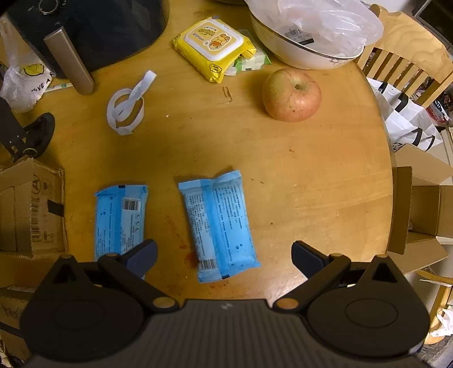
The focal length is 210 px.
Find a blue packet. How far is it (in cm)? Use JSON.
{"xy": [214, 202], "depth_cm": 24.1}
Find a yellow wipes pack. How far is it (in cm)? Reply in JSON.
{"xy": [211, 45], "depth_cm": 25.0}
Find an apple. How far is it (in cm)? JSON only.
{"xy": [291, 95], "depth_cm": 21.7}
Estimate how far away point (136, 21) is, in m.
0.223
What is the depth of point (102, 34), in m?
0.210
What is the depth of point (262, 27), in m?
0.221
